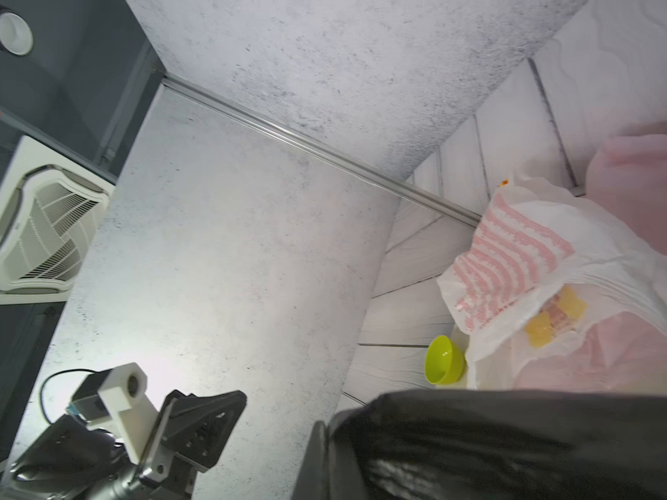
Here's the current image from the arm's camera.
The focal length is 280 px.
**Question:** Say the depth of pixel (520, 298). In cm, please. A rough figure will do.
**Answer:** 37 centimetres

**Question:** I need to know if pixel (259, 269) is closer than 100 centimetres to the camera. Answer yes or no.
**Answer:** yes

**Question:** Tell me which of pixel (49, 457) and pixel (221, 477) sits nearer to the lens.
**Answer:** pixel (49, 457)

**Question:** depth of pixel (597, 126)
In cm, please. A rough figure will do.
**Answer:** 40 centimetres

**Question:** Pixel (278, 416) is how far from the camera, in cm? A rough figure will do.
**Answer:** 68 centimetres

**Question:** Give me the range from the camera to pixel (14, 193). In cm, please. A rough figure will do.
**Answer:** 127 centimetres

